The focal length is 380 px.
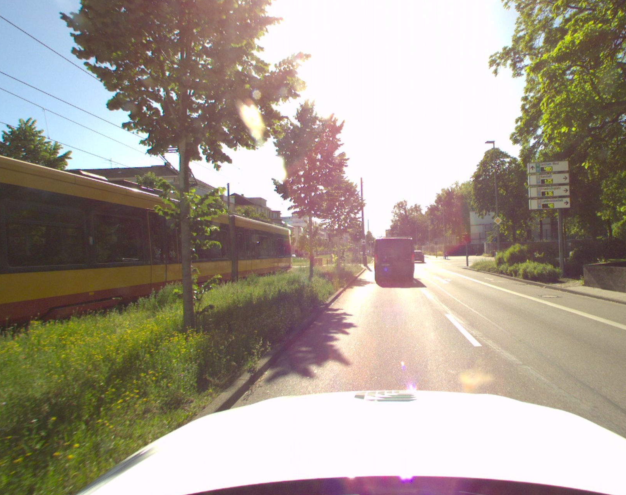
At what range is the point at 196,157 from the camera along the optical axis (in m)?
6.84

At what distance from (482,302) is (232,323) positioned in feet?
22.4

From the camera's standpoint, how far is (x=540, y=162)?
15.8 metres

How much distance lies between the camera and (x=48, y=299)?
8572mm

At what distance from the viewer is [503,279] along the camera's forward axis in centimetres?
1780

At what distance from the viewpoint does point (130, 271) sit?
11.0 metres

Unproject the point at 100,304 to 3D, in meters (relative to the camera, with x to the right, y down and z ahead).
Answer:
(-4.90, 1.33, 9.99)

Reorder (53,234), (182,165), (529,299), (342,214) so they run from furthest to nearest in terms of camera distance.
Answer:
1. (342,214)
2. (529,299)
3. (53,234)
4. (182,165)

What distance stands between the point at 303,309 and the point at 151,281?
513 cm

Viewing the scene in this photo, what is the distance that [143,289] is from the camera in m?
11.5

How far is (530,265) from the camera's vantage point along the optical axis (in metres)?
16.4

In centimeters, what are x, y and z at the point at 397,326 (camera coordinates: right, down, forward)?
(171, 154, 723)

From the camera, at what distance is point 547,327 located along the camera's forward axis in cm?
650

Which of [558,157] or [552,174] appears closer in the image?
[552,174]

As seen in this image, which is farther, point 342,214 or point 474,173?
point 474,173

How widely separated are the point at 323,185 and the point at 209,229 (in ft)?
29.6

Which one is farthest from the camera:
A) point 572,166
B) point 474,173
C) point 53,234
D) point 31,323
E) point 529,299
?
point 474,173

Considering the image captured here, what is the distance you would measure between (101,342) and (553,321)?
8.21 m

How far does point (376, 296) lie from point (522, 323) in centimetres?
578

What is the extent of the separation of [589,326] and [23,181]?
36.4ft

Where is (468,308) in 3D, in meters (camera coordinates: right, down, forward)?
(4.00, 1.54, 9.07)

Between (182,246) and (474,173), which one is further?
(474,173)

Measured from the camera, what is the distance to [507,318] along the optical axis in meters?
7.50
